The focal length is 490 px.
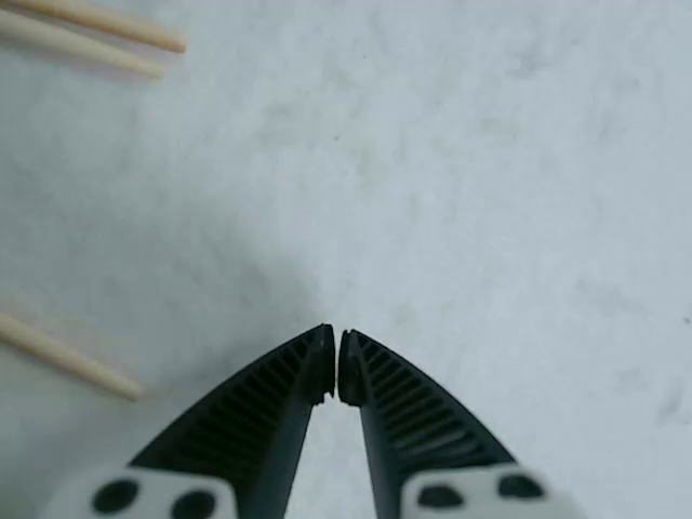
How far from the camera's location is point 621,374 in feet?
0.723

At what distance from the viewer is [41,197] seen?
142mm

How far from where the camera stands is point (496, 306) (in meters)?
0.197

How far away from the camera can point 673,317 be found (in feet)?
0.752

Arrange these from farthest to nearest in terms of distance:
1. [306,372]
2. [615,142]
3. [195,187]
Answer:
[615,142]
[195,187]
[306,372]

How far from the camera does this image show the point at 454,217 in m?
0.188

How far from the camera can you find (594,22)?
0.205 metres

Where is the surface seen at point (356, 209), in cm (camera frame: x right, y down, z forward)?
(0.0, -1.8, 17.4)

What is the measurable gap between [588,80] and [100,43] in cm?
18.4

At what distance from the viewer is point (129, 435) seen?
0.153 m

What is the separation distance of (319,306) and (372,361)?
60mm

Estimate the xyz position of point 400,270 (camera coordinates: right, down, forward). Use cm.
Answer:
(1.7, 0.4, 18.1)

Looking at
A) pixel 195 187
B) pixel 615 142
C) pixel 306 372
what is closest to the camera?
pixel 306 372

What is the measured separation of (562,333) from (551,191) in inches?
2.37

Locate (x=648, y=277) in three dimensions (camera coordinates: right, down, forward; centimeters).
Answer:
(13.3, 0.8, 22.2)

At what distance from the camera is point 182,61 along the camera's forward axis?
0.501 ft

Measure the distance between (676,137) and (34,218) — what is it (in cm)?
25.8

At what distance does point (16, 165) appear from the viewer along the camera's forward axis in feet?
0.457

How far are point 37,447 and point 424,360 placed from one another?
0.422 ft

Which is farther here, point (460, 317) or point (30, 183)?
point (460, 317)

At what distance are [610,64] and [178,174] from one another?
183 mm

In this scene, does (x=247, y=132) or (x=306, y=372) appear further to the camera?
(x=247, y=132)
